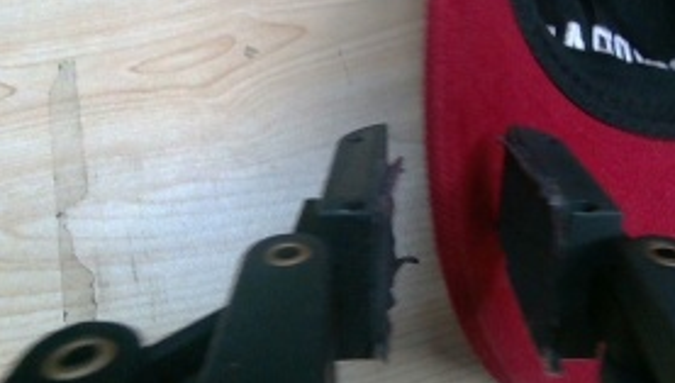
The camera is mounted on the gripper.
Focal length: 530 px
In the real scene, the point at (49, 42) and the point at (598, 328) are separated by 0.196 metres, point to point.
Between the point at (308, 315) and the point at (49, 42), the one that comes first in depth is the point at (308, 315).
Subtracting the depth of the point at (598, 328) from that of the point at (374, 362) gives 0.073 metres.
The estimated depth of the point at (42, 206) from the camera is 0.171 metres.
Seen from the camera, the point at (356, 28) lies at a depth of 0.190 metres.
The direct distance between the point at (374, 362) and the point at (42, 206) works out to 0.110 metres.
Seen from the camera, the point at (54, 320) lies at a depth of 0.158 metres.
